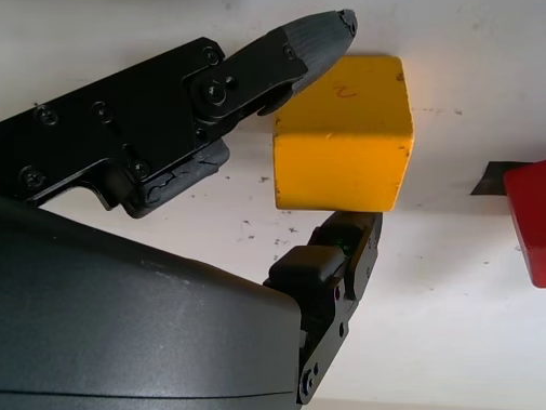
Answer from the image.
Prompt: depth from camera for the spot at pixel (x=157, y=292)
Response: Maybe 65 mm.

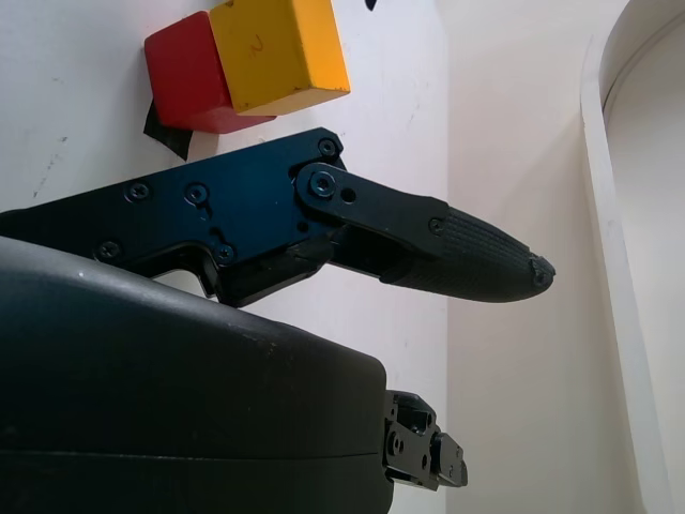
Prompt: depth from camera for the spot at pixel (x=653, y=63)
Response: Maybe 934 mm.

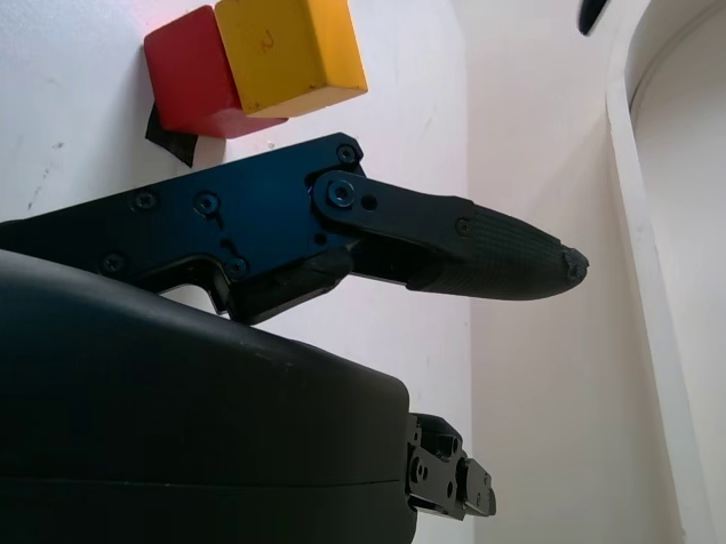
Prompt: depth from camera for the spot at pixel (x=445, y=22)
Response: Maybe 786 mm.

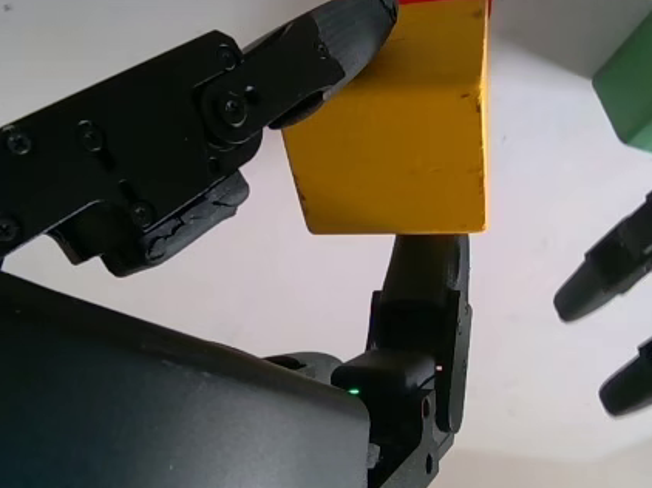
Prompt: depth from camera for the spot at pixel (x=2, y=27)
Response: Maybe 270 mm.

